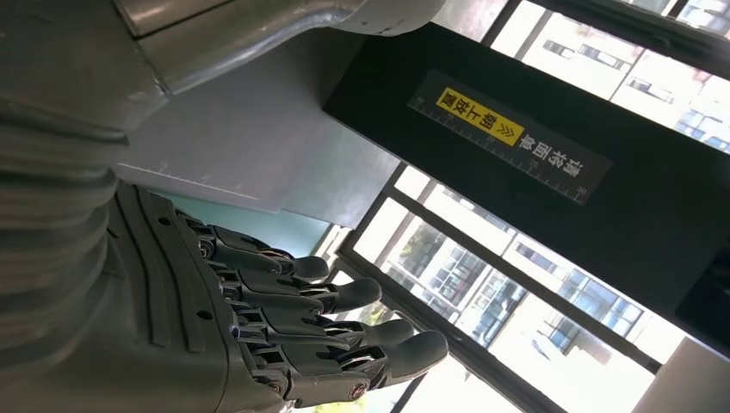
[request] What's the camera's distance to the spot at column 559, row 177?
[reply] 35 centimeters.
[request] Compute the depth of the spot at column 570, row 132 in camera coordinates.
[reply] About 35 centimeters from the camera.
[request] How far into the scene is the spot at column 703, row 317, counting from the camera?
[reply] The camera is 31 centimeters from the spot at column 703, row 317.
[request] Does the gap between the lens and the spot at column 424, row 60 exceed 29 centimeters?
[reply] Yes
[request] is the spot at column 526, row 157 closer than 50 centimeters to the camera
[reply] Yes
